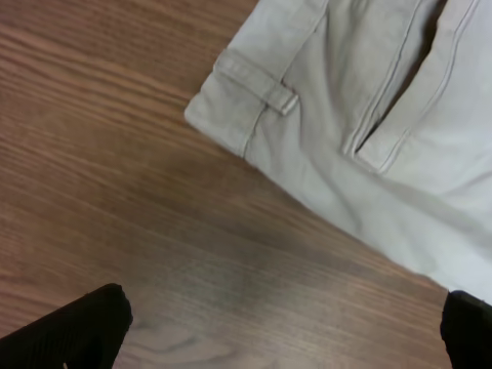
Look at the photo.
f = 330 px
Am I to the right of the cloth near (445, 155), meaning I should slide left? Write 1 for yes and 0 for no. 0
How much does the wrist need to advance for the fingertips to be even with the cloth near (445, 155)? roughly 13.4 cm
